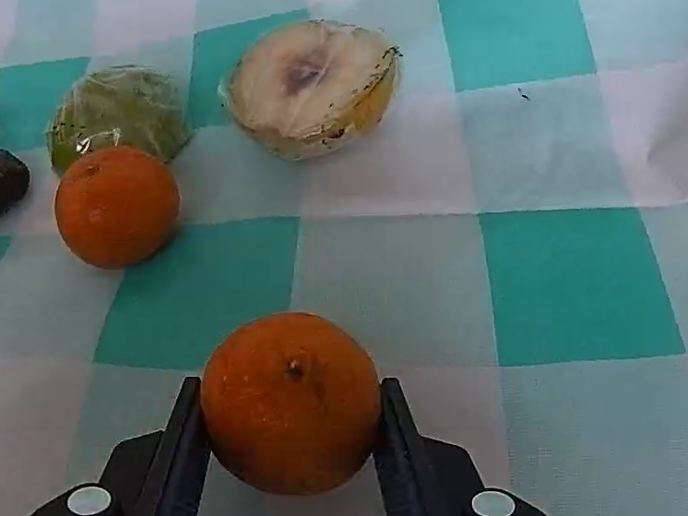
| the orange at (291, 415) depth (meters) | 0.098 |
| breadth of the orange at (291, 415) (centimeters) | 3.5 |
